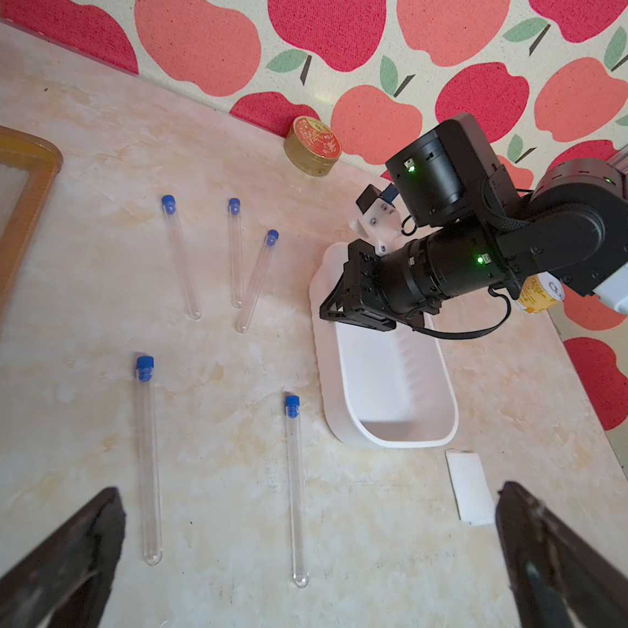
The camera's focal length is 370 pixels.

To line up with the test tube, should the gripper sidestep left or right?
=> left
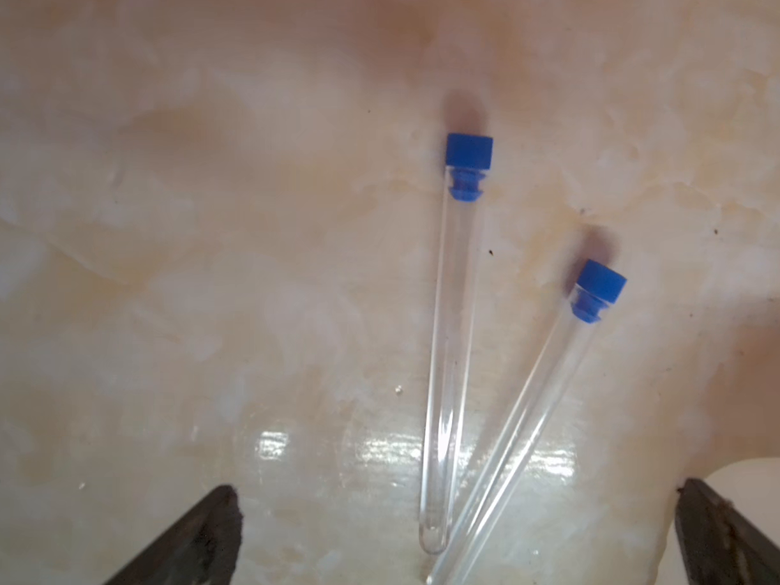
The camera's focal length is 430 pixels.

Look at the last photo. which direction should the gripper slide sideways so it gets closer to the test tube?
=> right
